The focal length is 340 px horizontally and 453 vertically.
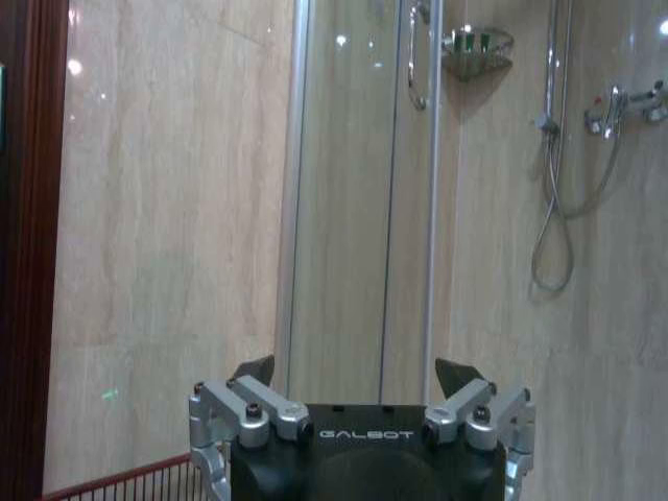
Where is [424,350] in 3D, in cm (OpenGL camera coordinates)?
(16.4, -13.3, -63.9)

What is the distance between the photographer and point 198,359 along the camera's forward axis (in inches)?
33.05

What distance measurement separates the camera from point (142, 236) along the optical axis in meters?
0.762

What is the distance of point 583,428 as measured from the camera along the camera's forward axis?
42.14 inches

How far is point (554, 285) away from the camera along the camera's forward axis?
1.168m

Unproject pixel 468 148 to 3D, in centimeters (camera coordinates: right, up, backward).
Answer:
(56.3, 34.4, -145.8)

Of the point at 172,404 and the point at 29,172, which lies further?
the point at 172,404

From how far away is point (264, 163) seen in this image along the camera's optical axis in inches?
36.71

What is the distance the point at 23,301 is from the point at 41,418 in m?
0.171

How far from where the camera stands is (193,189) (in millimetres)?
826

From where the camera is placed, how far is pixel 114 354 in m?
0.736

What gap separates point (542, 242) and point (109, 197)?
1309 mm

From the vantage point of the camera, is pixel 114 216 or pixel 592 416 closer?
pixel 114 216

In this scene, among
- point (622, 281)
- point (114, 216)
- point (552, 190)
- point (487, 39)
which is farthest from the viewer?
point (487, 39)

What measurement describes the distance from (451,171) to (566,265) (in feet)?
1.693

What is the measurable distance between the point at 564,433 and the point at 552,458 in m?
0.076

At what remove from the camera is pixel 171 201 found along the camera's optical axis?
31.41 inches

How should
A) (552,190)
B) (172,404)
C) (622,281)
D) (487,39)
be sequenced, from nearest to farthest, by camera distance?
(172,404) < (622,281) < (552,190) < (487,39)

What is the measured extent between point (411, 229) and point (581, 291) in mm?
800

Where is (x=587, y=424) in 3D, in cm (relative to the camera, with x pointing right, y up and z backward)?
(78.8, -39.7, -106.7)

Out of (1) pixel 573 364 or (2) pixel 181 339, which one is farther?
(1) pixel 573 364

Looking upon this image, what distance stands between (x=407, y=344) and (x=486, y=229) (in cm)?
87.1

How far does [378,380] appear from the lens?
683mm
